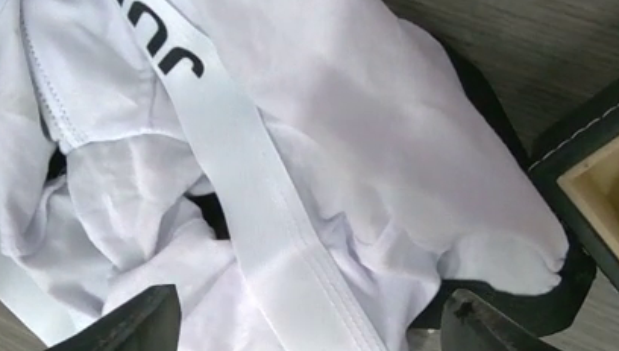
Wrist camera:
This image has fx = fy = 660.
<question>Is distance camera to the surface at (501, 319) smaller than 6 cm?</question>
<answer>No.</answer>
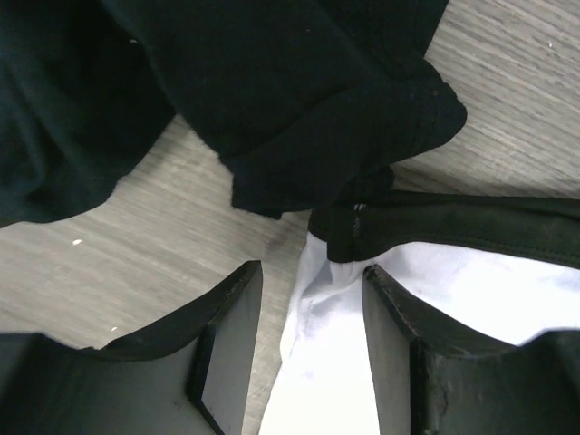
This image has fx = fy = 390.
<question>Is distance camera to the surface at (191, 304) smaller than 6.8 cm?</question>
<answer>No.</answer>
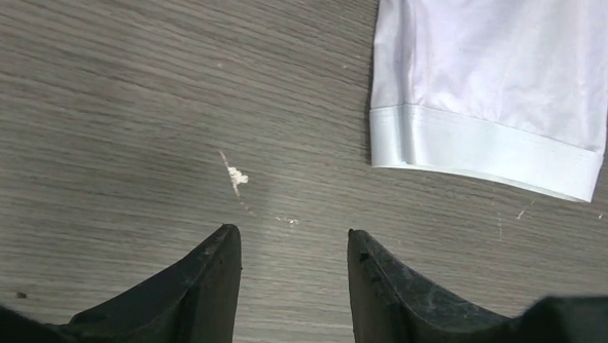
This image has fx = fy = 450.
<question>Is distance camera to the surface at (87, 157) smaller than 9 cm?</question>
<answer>No.</answer>
